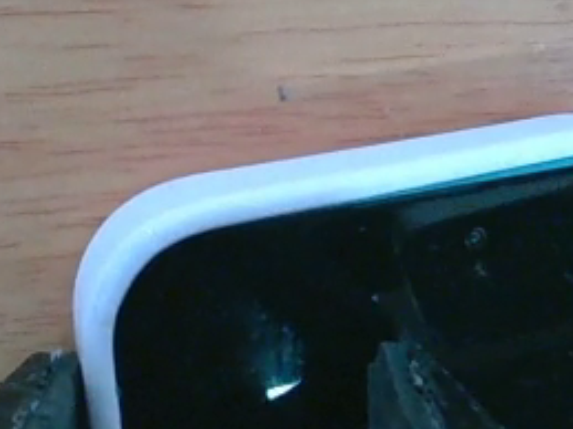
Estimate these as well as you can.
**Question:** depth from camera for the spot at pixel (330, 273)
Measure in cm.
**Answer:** approximately 9.4 cm

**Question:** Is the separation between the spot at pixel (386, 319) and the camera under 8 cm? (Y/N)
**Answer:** N

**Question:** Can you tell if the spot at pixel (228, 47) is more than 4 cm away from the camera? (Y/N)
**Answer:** Y

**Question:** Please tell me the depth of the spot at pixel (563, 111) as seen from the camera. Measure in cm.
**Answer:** approximately 10.9 cm

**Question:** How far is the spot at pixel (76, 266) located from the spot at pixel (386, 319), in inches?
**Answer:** approximately 1.4 in

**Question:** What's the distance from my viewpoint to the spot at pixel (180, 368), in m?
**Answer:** approximately 0.092 m

